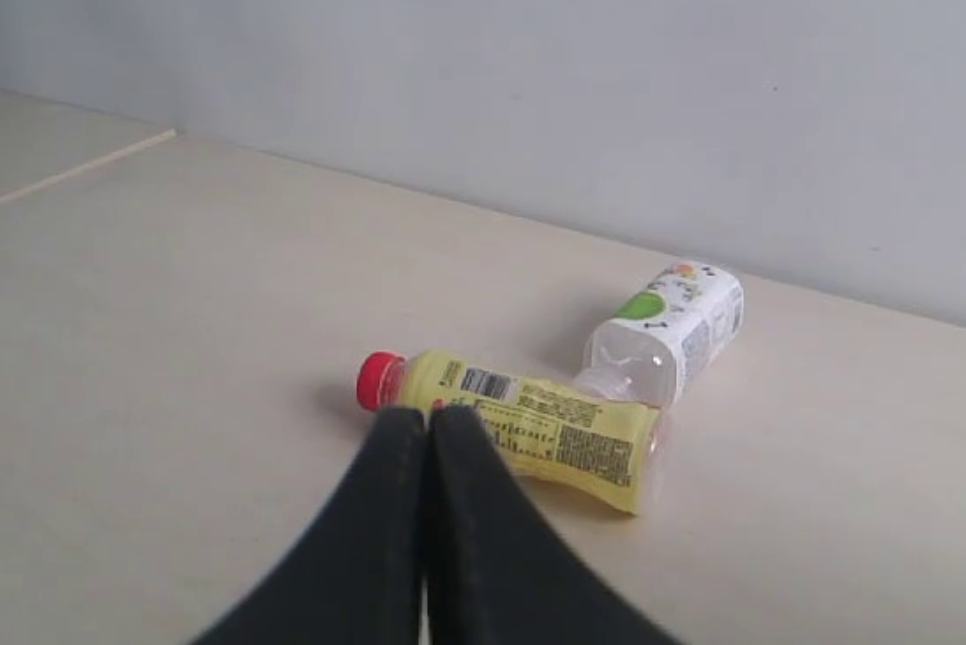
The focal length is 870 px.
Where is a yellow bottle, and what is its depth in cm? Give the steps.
Position in the image: (562, 435)
Endpoints: (364, 363), (656, 465)
Span in pixels = √((656 − 364)² + (465 − 363)²) = 309 px
Actual span ≈ 19.7 cm
Depth = focal length × actual span / span in pixels = 870 × 19.7 / 309 = 55.5 cm
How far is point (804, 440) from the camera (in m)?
0.58
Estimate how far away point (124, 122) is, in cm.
118.6
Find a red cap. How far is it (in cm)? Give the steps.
Position in the image: (375, 379)
Endpoints: (370, 411), (384, 352)
Span in pixels = √((384 − 370)² + (411 − 352)²) = 61 px
Actual span ≈ 4.0 cm
Depth = focal length × actual span / span in pixels = 870 × 4.0 / 61 = 57.0 cm
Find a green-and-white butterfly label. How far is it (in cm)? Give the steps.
Position in the image: (689, 308)
Endpoints: (654, 280), (717, 352)
Span in pixels = √((717 − 654)² + (352 − 280)²) = 96 px
Actual span ≈ 6.6 cm
Depth = focal length × actual span / span in pixels = 870 × 6.6 / 96 = 59.8 cm
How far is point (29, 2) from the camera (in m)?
1.22
